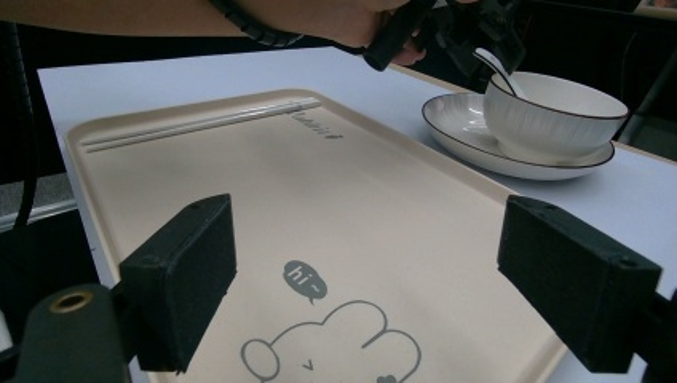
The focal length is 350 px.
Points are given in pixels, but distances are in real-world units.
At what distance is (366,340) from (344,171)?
0.163m

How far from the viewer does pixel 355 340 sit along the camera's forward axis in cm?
17.1

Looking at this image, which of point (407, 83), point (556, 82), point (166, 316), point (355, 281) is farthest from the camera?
point (407, 83)

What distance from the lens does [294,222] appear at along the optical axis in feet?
0.802

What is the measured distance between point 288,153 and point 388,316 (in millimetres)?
190

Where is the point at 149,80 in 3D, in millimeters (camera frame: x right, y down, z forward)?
(-262, -153, 479)

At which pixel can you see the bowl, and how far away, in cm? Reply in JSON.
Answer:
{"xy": [554, 115], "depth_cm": 27.7}

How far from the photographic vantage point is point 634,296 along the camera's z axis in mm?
65

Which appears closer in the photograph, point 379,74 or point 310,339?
point 310,339

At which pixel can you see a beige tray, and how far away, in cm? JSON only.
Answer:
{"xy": [320, 198], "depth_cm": 27.0}

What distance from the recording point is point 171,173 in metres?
0.284

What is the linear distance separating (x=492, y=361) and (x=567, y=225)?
0.382ft

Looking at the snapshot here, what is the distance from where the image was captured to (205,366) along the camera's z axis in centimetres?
15.4

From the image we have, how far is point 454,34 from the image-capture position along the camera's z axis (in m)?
0.317

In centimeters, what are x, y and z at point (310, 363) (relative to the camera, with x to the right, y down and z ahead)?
(-1.3, 7.9, 15.9)

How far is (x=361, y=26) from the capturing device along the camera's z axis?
0.276 meters

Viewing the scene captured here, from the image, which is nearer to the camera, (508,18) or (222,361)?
(222,361)

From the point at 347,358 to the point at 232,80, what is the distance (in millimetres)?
451

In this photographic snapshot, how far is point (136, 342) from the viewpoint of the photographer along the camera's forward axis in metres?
0.066
